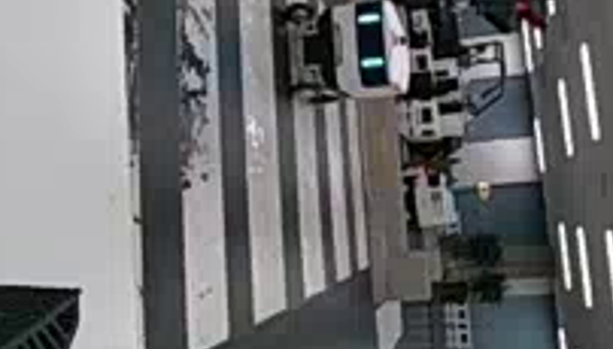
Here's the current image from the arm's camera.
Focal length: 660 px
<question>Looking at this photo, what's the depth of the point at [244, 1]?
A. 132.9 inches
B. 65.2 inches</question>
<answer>A</answer>
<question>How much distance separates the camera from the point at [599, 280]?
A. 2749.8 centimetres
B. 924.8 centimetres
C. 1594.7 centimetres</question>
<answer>B</answer>
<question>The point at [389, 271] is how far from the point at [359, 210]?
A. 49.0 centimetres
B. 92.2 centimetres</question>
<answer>B</answer>
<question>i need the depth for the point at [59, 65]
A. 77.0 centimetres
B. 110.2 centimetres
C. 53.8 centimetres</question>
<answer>C</answer>
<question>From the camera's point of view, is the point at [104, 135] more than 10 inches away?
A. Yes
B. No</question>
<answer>A</answer>
